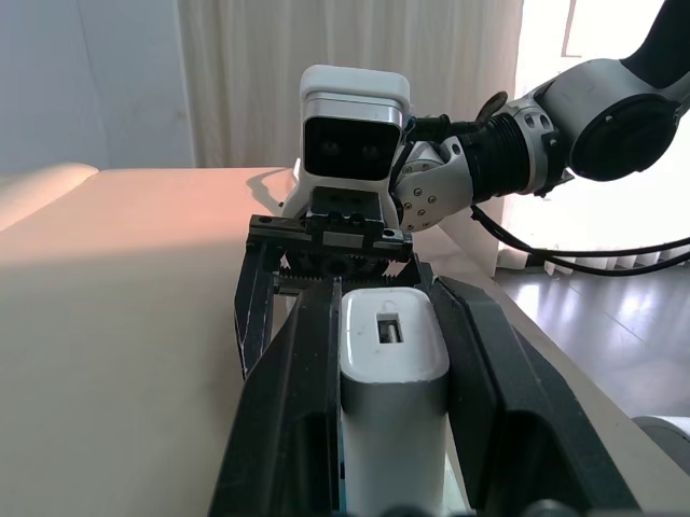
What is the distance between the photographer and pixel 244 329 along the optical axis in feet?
0.53

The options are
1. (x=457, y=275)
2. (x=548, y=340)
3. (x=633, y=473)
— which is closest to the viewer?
(x=633, y=473)

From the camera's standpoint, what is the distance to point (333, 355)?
7.0 centimetres

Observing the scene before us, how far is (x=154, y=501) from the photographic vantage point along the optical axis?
0.15m

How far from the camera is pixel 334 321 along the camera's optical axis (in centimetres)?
8.0

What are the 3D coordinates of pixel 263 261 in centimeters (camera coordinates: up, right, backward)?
(0.0, -3.8, -19.3)

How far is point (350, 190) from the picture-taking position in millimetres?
206

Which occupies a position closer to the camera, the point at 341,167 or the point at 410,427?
the point at 410,427

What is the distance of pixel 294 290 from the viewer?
8.70 inches

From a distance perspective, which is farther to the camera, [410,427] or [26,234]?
[26,234]

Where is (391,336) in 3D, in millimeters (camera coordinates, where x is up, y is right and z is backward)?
(-16, 10, -89)

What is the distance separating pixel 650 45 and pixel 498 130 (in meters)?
0.10

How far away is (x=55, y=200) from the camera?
0.49 metres

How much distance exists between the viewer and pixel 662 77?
24.2cm

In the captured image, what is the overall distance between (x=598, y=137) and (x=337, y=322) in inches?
9.79

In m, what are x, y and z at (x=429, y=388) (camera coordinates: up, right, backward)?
(-0.024, 0.015, -0.078)

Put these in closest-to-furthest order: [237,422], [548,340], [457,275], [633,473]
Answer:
[237,422] → [633,473] → [548,340] → [457,275]

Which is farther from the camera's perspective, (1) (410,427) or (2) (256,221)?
(2) (256,221)

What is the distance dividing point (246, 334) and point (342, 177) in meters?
0.09

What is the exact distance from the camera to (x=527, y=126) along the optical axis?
0.28 meters

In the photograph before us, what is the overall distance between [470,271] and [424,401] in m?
0.25

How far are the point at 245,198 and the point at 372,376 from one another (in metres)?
0.45

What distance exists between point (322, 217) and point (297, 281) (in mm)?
41
